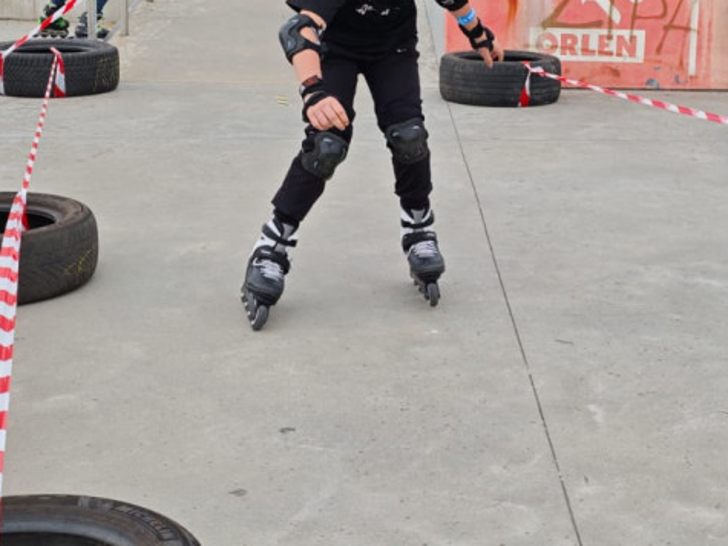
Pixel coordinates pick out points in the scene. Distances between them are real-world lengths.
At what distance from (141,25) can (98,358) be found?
8.71m

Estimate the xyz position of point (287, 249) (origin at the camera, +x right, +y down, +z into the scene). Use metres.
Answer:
(-0.28, -0.09, 4.77)

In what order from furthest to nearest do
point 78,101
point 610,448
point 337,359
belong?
point 78,101, point 337,359, point 610,448

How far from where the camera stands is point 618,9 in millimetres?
9548

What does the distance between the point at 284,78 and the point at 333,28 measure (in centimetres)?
554

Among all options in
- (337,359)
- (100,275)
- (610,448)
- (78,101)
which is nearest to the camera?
(610,448)

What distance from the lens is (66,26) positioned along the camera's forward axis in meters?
11.3

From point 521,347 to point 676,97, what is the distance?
568cm

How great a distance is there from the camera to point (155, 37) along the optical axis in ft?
37.6

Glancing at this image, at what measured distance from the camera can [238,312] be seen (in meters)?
4.72

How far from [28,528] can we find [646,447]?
5.52 feet

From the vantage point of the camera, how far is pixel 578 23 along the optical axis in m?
9.63

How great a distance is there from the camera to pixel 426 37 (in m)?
11.8

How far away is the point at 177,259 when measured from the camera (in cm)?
536

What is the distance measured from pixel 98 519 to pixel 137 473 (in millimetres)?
704

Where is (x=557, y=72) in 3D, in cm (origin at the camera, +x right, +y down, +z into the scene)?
(141, -146, 916)

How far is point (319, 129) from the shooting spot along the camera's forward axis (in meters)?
4.26

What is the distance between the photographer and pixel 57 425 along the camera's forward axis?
3717 millimetres

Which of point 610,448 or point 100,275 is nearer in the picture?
point 610,448

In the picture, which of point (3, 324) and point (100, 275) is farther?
point (100, 275)

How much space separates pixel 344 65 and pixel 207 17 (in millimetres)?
8096

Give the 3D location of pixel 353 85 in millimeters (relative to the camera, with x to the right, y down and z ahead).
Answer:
(-41, -708, 4773)

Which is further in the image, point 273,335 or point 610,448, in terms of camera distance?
point 273,335
